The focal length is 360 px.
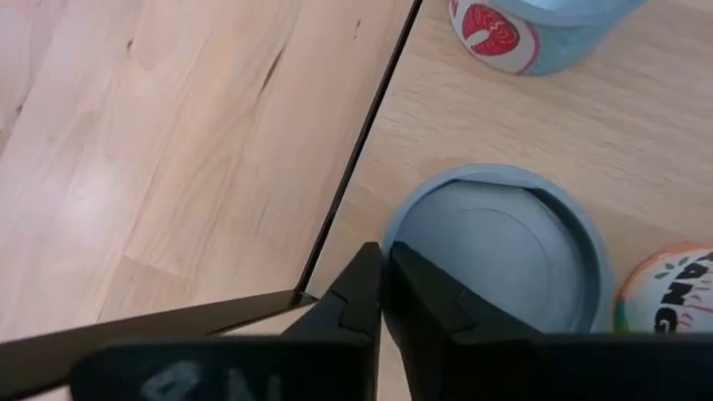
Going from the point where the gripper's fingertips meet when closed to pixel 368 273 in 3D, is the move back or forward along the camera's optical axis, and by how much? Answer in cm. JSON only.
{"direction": "back", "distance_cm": 3.0}

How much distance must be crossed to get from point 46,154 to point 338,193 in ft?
0.557

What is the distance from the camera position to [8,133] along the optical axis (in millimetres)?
205

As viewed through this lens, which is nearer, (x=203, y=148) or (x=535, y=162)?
(x=535, y=162)

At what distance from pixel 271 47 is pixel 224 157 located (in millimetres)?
64

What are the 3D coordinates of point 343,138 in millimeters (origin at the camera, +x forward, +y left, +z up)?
(182, 6, 31)

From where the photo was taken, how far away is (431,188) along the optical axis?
119 mm

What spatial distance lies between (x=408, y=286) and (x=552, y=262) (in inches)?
2.66

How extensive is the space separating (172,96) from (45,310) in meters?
0.134

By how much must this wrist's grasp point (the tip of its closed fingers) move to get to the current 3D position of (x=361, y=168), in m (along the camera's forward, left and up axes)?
(0.028, 0.008, 0.031)

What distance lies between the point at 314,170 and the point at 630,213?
0.133 metres

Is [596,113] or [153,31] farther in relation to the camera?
[153,31]

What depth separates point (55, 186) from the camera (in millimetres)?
198

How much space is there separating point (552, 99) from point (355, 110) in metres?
0.089

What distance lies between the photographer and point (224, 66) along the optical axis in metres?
0.194

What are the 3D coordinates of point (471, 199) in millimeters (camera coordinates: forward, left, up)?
(120, -39, 0)

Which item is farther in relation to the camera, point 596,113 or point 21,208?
point 21,208

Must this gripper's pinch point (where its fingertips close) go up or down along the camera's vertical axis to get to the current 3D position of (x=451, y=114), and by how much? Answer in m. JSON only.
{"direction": "up", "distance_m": 0.052}

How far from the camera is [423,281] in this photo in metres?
0.077

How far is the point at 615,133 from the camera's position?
0.130 m

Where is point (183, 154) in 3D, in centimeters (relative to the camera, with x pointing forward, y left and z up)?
(19.1, 9.3, 2.5)

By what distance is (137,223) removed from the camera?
0.623ft

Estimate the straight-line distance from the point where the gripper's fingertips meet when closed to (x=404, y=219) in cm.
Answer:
1.7

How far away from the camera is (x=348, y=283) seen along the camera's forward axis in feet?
0.242

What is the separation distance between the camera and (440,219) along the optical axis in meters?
0.120
